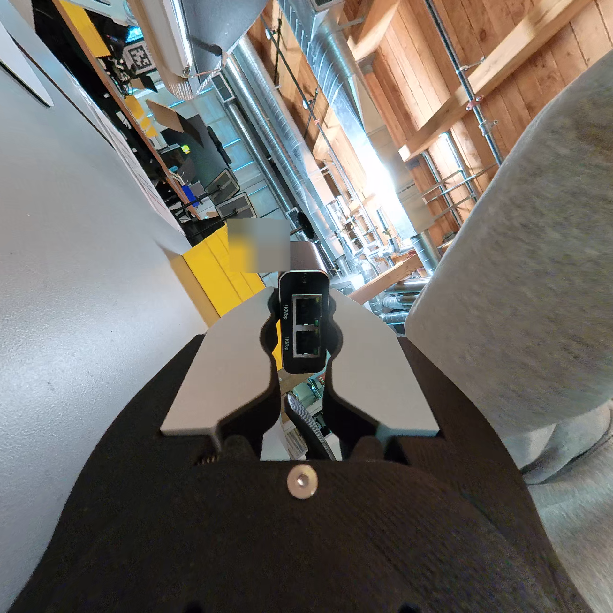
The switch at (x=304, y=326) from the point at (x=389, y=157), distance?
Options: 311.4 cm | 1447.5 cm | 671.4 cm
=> 311.4 cm
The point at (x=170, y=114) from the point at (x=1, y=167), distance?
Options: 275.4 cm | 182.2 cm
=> 275.4 cm
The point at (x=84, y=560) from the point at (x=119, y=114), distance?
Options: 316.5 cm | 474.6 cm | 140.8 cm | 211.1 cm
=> 316.5 cm
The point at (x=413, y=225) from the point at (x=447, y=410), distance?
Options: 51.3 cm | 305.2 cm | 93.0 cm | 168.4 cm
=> 305.2 cm
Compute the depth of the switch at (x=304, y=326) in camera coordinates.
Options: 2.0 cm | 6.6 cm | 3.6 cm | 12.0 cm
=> 12.0 cm
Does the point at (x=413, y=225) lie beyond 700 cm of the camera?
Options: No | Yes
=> No
